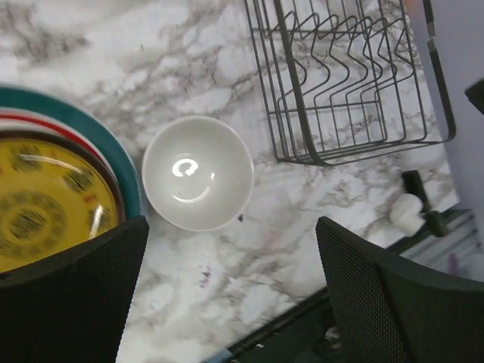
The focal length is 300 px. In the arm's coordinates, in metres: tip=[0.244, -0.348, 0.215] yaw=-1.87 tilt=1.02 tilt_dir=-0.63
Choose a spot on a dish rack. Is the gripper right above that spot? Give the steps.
Dish rack: at (342, 79)
Going straight down, the gripper lands at: (165, 213)
Gap right in the picture ≈ 0.285 m
Gap up in the picture ≈ 0.204 m
Picture right, in the arm's axes = (cos(yaw), sin(yaw)) = (cos(-1.87), sin(-1.87)) = (-0.295, -0.956)
Picture up, in the arm's axes = (-sin(yaw), cos(yaw)) = (0.956, -0.295)
Move = gap right × picture right + gap up × picture up = 0.285 × (-0.295, -0.956) + 0.204 × (0.956, -0.295) = (0.111, -0.333) m
Target = tip + move = (0.244, -0.348) + (0.111, -0.333) = (0.355, -0.681) m
Length of the move = √(0.111² + (-0.333)²) = 0.351 m
Lined up (within 0.02 m)? 0.351 ≥ 0.02, so no
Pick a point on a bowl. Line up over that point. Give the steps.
Bowl: at (197, 170)
Going straight down, the gripper lands at: (165, 213)
Gap right in the picture ≈ 0.051 m
Gap up in the picture ≈ 0.048 m
Picture right, in the arm's axes = (cos(yaw), sin(yaw)) = (cos(-1.87), sin(-1.87)) = (-0.295, -0.956)
Picture up, in the arm's axes = (-sin(yaw), cos(yaw)) = (0.956, -0.295)
Move = gap right × picture right + gap up × picture up = 0.051 × (-0.295, -0.956) + 0.048 × (0.956, -0.295) = (0.031, -0.063) m
Target = tip + move = (0.244, -0.348) + (0.031, -0.063) = (0.275, -0.411) m
Length of the move = √(0.031² + (-0.063)²) = 0.070 m
Lined up before moving (within 0.02 m)? 0.070 ≥ 0.02, so no
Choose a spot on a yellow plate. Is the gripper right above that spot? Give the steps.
Yellow plate: at (61, 200)
Going straight down, the gripper lands at: (165, 213)
Gap right in the picture ≈ -0.085 m
Gap up in the picture ≈ 0.012 m
Picture right, in the arm's axes = (cos(yaw), sin(yaw)) = (cos(-1.87), sin(-1.87)) = (-0.295, -0.956)
Picture up, in the arm's axes = (-sin(yaw), cos(yaw)) = (0.956, -0.295)
Move = gap right × picture right + gap up × picture up = -0.085 × (-0.295, -0.956) + 0.012 × (0.956, -0.295) = (0.037, 0.078) m
Target = tip + move = (0.244, -0.348) + (0.037, 0.078) = (0.281, -0.270) m
Length of the move = √(0.037² + 0.078²) = 0.086 m
Lined up (within 0.02 m)? 0.086 ≥ 0.02, so no
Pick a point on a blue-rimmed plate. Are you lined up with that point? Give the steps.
Blue-rimmed plate: at (23, 98)
Going straight down, the gripper lands at: (165, 213)
Gap right in the picture ≈ -0.115 m
Gap up in the picture ≈ 0.095 m
Picture right, in the arm's axes = (cos(yaw), sin(yaw)) = (cos(-1.87), sin(-1.87)) = (-0.295, -0.956)
Picture up, in the arm's axes = (-sin(yaw), cos(yaw)) = (0.956, -0.295)
Move = gap right × picture right + gap up × picture up = -0.115 × (-0.295, -0.956) + 0.095 × (0.956, -0.295) = (0.125, 0.082) m
Target = tip + move = (0.244, -0.348) + (0.125, 0.082) = (0.369, -0.266) m
Length of the move = √(0.125² + 0.082²) = 0.149 m
Lined up (within 0.02 m)? 0.149 ≥ 0.02, so no
